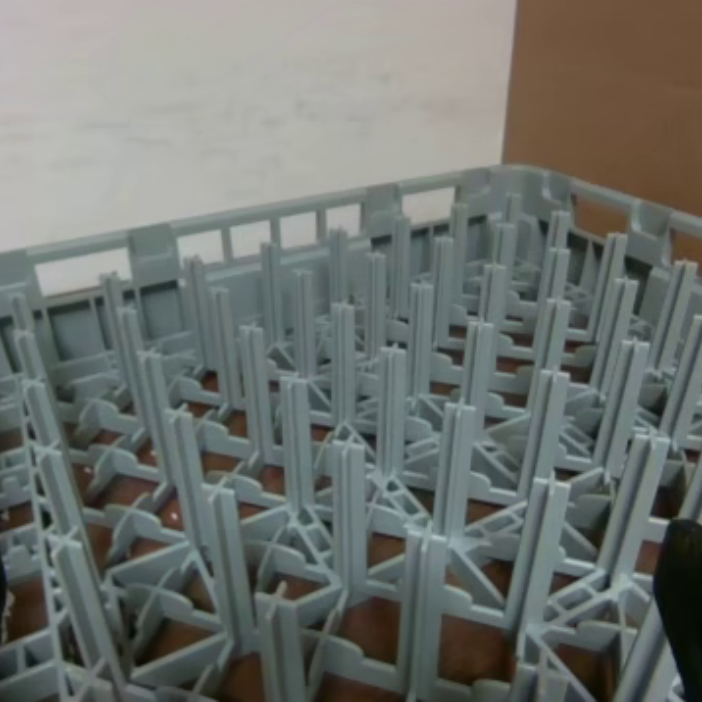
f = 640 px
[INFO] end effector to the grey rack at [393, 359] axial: 0.207 metres
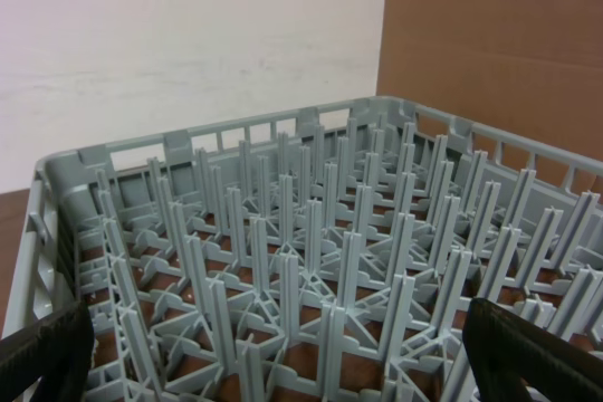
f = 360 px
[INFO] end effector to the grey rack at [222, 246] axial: 0.270 metres
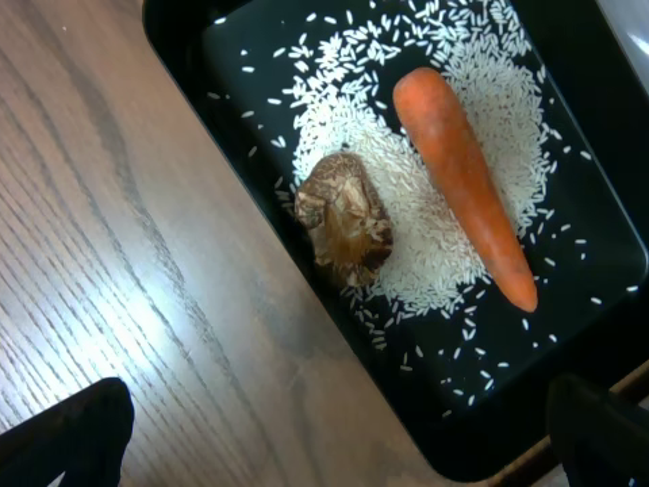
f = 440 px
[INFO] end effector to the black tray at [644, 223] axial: 0.160 metres
